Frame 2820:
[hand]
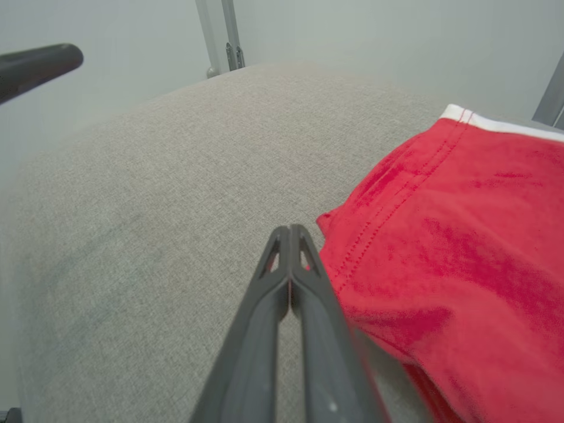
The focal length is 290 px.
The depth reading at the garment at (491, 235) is 4.4 in.
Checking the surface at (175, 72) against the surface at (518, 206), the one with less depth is the surface at (518, 206).
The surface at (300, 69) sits 18.5 in from the camera.
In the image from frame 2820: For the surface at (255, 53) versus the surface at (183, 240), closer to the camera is the surface at (183, 240).
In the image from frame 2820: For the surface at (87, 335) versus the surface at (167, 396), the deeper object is the surface at (87, 335).
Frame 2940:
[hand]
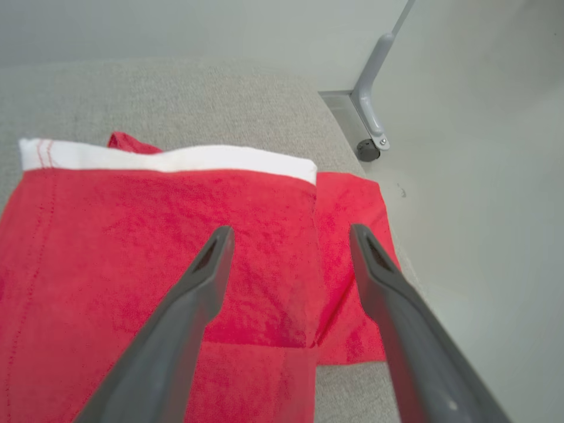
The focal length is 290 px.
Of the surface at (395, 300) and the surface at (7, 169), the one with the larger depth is the surface at (7, 169).
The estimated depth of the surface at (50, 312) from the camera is 5.2 in.
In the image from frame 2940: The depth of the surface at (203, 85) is 12.0 in.
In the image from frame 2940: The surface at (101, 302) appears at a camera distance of 5.5 in.
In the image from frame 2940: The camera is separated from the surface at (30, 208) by 5.8 in.
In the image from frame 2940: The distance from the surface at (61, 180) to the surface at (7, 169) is 3.6 in.
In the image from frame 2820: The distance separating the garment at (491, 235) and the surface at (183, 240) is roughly 7.1 in.
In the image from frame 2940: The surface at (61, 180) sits 6.1 in from the camera.
